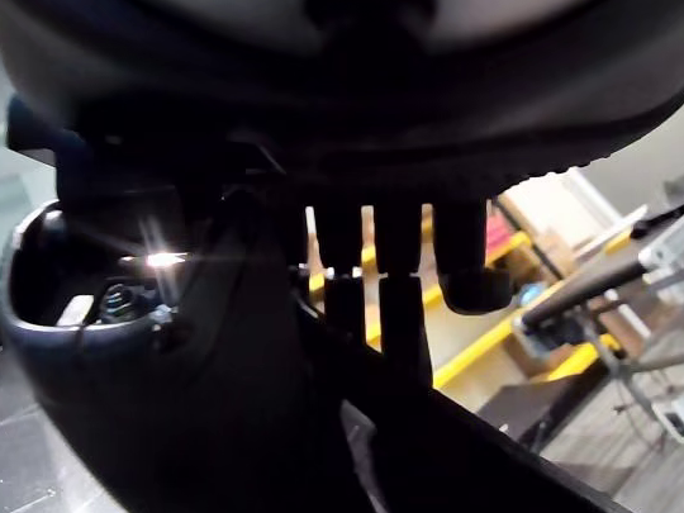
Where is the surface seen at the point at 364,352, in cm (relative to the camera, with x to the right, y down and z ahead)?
(0.5, 2.0, 7.8)

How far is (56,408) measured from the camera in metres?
0.060

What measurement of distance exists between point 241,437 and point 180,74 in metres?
0.058

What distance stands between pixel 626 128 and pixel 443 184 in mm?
32

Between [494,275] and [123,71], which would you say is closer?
[123,71]

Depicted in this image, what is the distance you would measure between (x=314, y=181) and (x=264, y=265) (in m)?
0.016

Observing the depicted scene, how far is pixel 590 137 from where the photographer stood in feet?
0.217

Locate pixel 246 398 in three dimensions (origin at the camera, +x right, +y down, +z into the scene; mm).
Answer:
(-16, 24, 63)

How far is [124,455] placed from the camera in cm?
6.4

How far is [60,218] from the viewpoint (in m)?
0.065

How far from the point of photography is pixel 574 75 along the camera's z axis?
5.5cm

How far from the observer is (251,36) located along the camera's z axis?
49 mm

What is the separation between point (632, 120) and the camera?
0.065m

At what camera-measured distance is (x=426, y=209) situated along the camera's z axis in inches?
4.57

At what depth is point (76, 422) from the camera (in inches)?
2.39

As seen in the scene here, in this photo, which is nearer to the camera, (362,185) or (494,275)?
(362,185)

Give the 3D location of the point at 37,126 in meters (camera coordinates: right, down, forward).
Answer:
(-0.049, -0.021, 0.060)

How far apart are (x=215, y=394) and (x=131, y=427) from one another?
1.5cm

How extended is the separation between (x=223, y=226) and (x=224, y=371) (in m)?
0.023

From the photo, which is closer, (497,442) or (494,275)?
(497,442)
